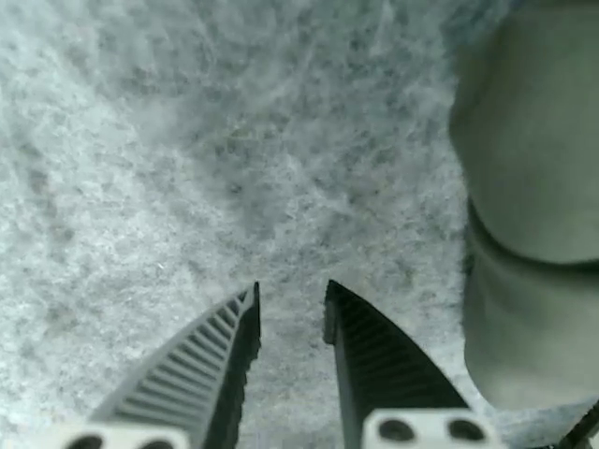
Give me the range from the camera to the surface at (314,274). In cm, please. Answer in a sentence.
In this image, the depth of the surface at (314,274) is roughly 14.4 cm.
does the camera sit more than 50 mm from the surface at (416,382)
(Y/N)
Y
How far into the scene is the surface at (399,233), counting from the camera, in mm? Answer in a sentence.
In camera coordinates, the surface at (399,233) has a depth of 133 mm.
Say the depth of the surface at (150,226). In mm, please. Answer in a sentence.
The distance between the lens and the surface at (150,226) is 128 mm.
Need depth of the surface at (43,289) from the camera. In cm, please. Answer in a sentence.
The surface at (43,289) has a depth from the camera of 14.3 cm.
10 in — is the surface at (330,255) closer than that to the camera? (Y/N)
Y
